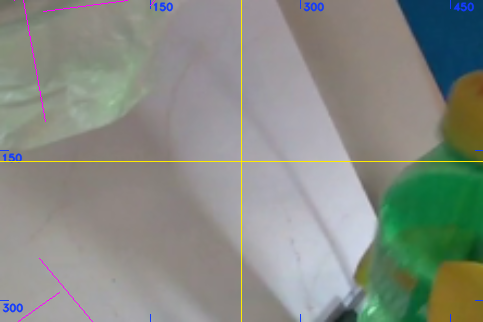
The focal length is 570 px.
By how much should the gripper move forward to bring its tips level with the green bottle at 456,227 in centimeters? 7.8 cm
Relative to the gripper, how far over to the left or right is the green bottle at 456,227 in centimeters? right by 8.6 cm
